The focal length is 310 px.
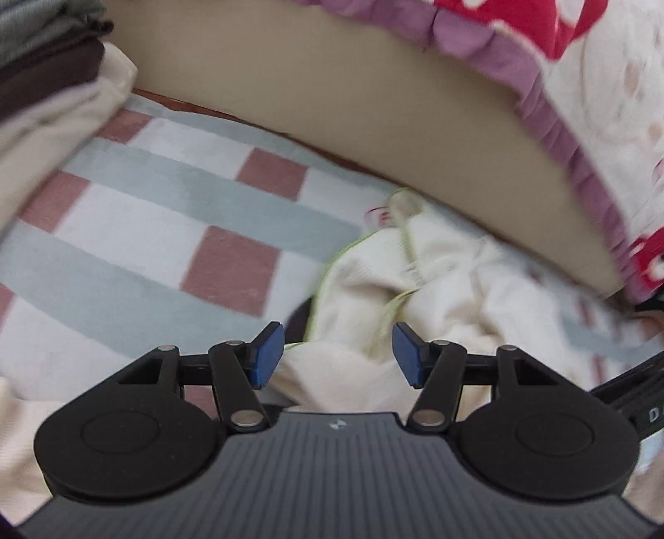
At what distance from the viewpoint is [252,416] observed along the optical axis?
65 millimetres

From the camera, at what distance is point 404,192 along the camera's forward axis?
389 millimetres

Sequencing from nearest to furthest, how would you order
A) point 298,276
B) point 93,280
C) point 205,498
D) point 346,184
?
point 205,498, point 93,280, point 298,276, point 346,184

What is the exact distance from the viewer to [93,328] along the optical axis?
0.164 meters

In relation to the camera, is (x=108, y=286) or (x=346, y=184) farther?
(x=346, y=184)

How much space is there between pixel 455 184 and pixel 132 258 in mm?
382

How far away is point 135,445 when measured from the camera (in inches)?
1.90

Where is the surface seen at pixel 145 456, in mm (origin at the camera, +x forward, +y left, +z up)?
(46, 38, -38)

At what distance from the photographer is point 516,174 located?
13.84 inches

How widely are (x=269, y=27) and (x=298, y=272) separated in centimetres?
27.0

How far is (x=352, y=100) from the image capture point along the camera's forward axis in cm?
31.8

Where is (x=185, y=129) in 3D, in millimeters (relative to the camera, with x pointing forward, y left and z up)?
(309, 176, 170)

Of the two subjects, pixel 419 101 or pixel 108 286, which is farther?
pixel 419 101

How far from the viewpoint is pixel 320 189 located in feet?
1.091

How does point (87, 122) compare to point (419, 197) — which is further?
point (419, 197)

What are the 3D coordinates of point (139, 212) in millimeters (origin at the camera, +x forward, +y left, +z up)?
(227, 169, 52)

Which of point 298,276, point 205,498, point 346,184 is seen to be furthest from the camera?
point 346,184

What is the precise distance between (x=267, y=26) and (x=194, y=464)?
1.213 feet

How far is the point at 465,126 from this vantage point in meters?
0.319

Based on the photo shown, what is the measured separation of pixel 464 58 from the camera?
239mm

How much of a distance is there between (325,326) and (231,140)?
0.245 metres

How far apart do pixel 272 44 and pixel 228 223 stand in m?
0.212

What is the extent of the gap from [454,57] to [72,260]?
409 mm
